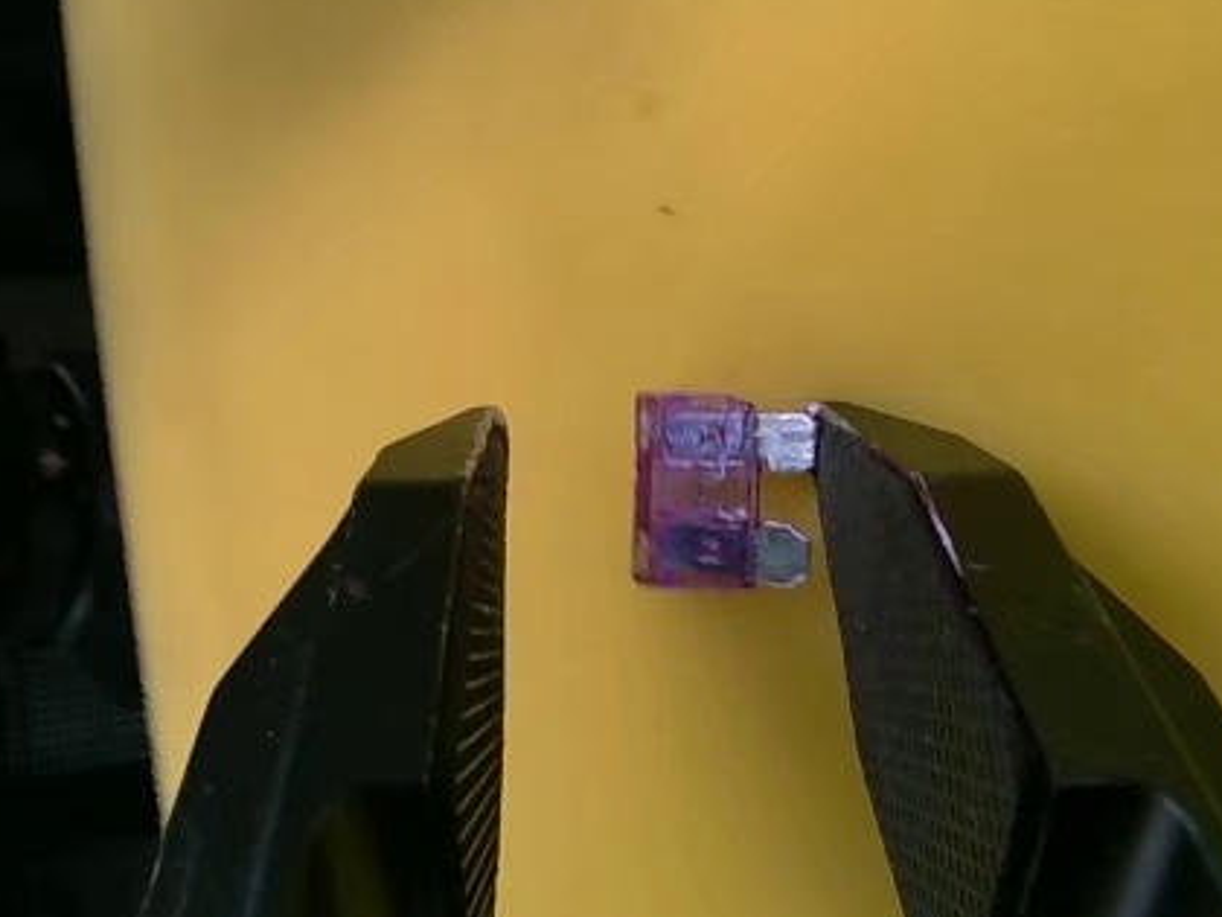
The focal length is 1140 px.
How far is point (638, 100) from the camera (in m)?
0.124
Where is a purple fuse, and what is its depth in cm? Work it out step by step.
Location: (705, 443)
Edge pixels: (719, 585), (727, 396)
Apparent size = √((727 − 719)² + (585 − 396)²) = 189 px
Physical size ≈ 1.6 cm
Distance from the camera = focal length × physical size / apparent size = 1140 × 1.6 / 189 = 9.7 cm
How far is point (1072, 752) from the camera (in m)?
0.058
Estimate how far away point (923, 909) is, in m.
0.074
